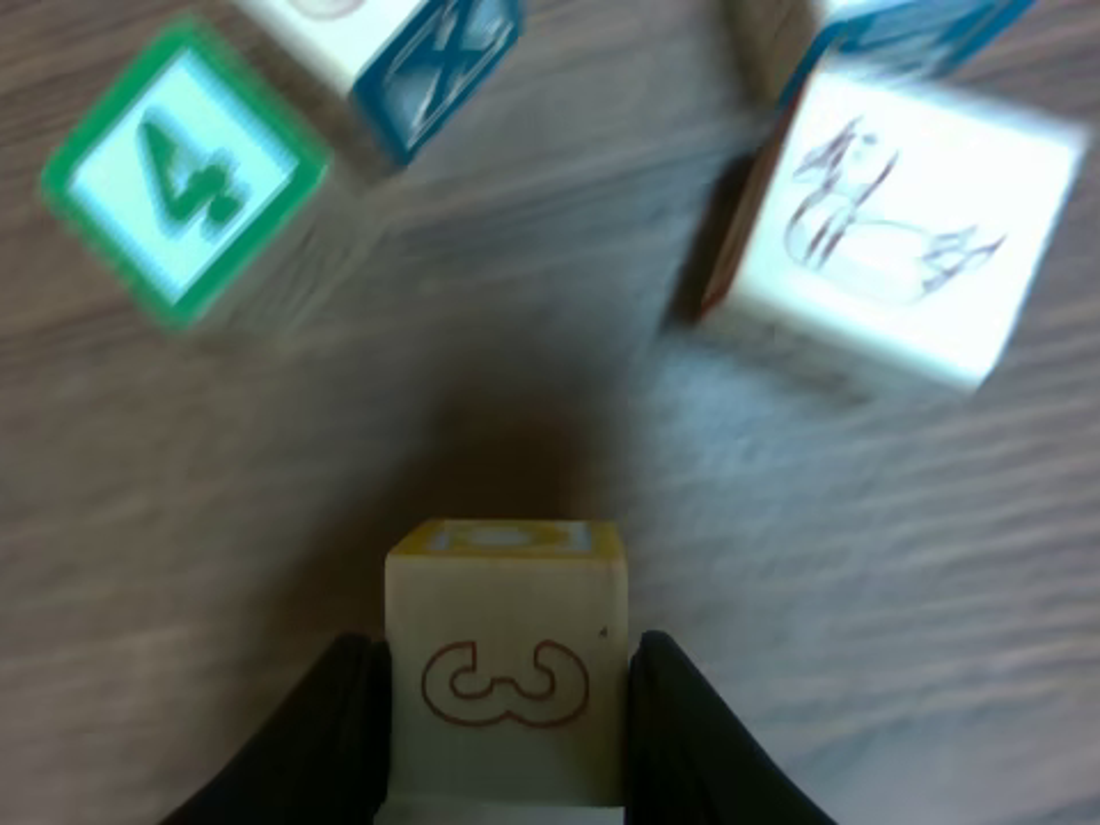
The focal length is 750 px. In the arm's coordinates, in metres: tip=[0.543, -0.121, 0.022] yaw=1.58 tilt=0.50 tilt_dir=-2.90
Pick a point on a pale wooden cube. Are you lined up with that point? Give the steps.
Pale wooden cube: at (505, 587)
Where the gripper would land: (476, 678)
Error right in the picture: about 0.004 m
Error up in the picture: about 0.013 m
Picture right, in the arm's axes = (cos(yaw), sin(yaw)) = (cos(1.58), sin(1.58)) = (-0.009, 1.000)
Picture up, in the arm's axes = (-sin(yaw), cos(yaw)) = (-1.000, -0.009)
Move = error right * picture right + error up * picture up = 0.004 * (-0.009, 1.000) + 0.013 * (-1.000, -0.009) = (-0.013, 0.004) m
Goal = tip + move = (0.543, -0.121) + (-0.013, 0.004) = (0.530, -0.117) m
Length of the move = sqrt((-0.013)^2 + 0.004^2) = 0.014 m
Lined up (within 0.02 m)? 0.014 < 0.02, so yes
